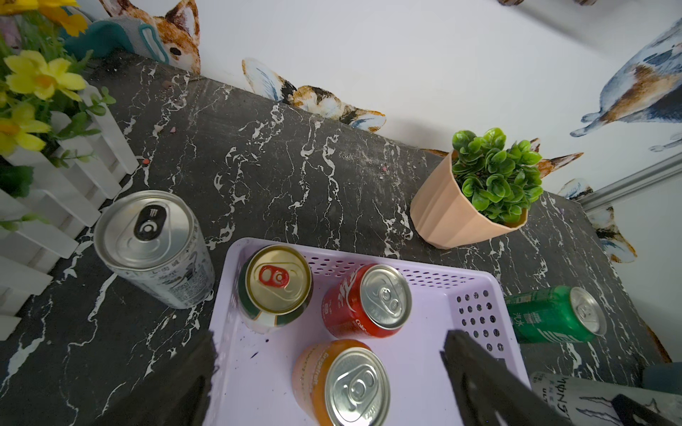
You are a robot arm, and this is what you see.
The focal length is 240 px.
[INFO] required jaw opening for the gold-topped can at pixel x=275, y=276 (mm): 61
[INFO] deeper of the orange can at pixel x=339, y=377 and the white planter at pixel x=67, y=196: white planter
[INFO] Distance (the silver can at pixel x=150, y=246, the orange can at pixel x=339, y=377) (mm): 161
